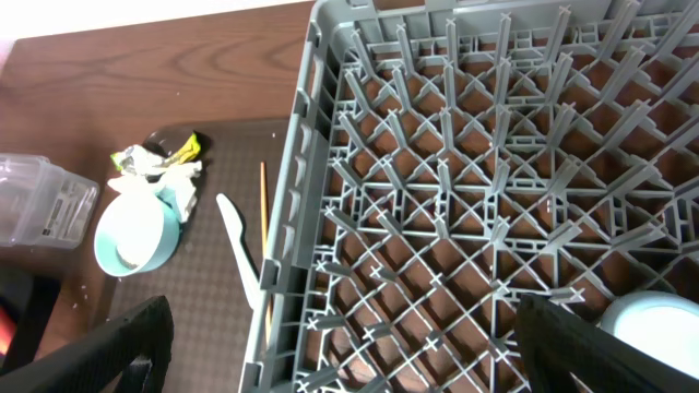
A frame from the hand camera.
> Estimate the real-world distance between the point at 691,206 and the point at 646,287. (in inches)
Approximately 3.5 inches
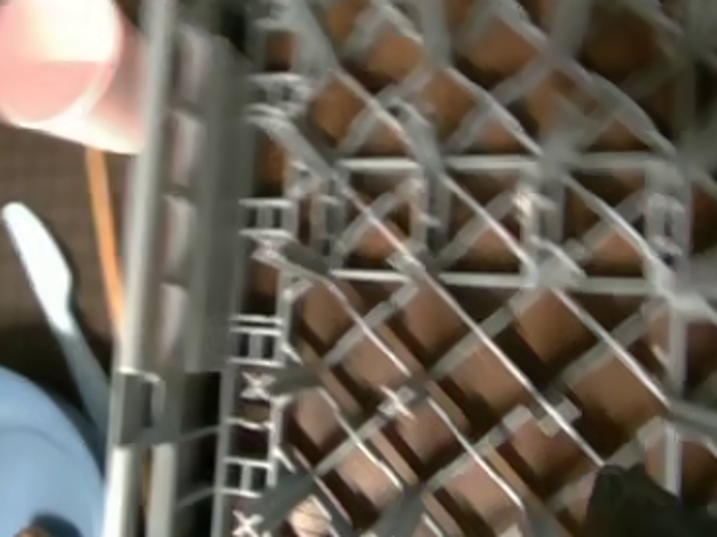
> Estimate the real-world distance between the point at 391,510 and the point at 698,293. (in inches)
Approximately 6.4 inches
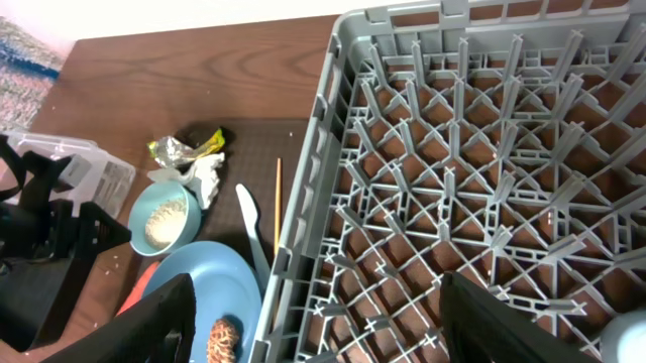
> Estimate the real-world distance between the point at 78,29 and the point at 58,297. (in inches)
Approximately 27.7 inches
